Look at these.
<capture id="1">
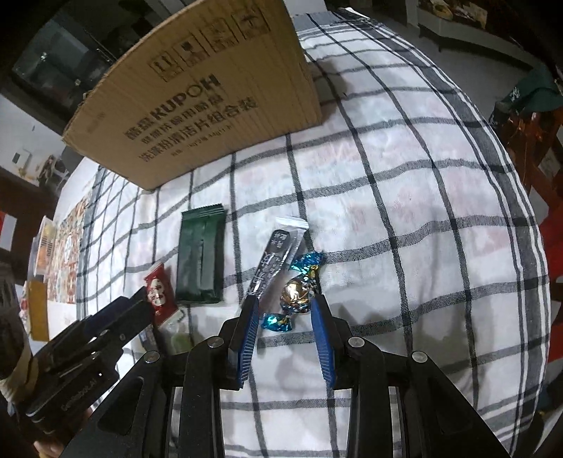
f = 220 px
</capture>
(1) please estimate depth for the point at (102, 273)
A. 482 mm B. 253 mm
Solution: B
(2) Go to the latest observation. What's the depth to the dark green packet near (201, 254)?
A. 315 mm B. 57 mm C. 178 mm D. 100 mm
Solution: C
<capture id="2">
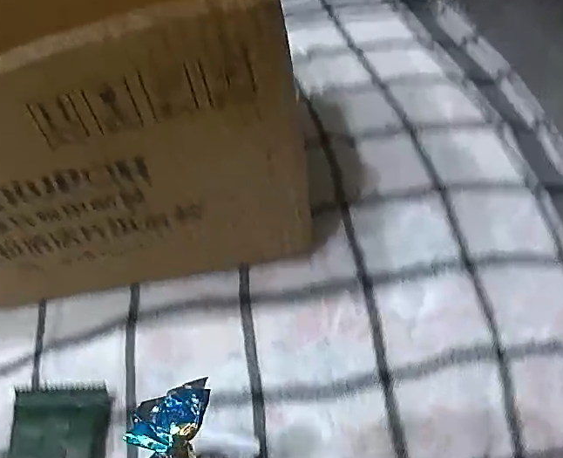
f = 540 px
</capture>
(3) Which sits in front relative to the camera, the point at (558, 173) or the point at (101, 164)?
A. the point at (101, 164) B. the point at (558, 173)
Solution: A
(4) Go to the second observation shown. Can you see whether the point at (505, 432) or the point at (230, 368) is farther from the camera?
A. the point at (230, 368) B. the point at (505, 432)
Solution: A
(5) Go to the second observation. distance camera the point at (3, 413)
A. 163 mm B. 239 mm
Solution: B
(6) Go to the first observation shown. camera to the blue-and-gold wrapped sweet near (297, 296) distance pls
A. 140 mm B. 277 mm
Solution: A
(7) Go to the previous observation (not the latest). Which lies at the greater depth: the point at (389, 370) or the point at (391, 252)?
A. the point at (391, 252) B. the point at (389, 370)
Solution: A
